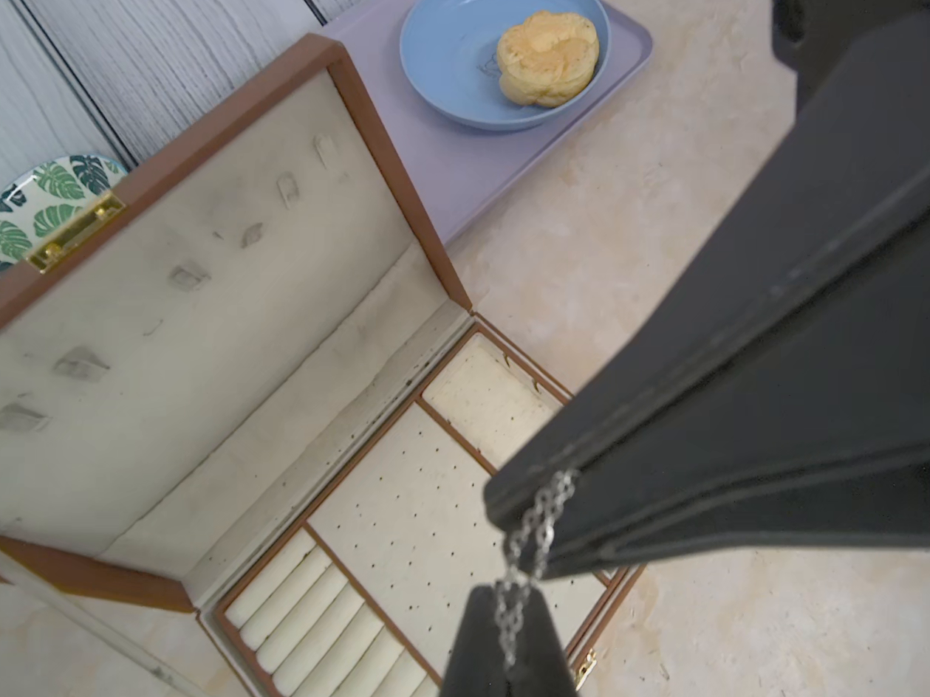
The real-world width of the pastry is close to 89 mm.
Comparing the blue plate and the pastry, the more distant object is the blue plate.
